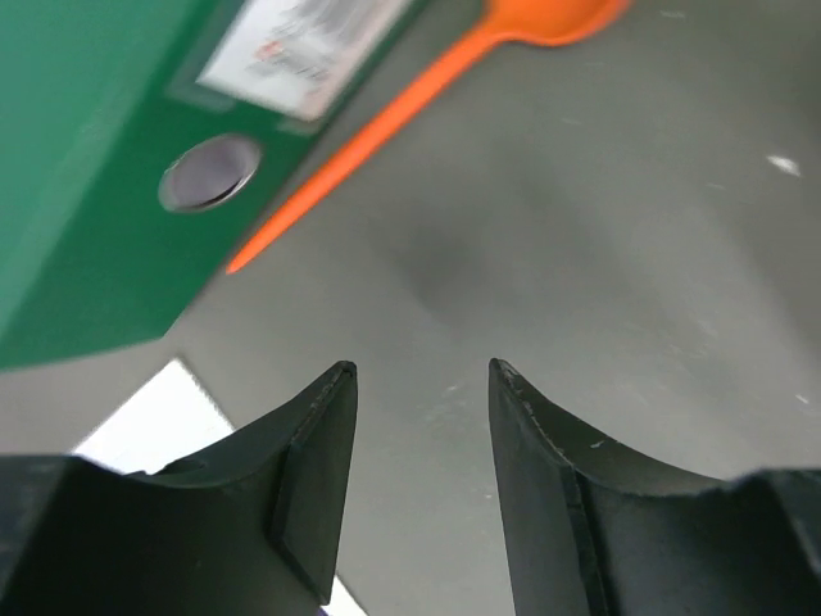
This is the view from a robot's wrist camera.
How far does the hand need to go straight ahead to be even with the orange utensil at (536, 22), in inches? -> The forward offset of the orange utensil at (536, 22) from the gripper's fingertips along the gripper's pointing direction is 3 inches.
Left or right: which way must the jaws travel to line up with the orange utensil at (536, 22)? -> To center on the orange utensil at (536, 22), the arm must translate right.
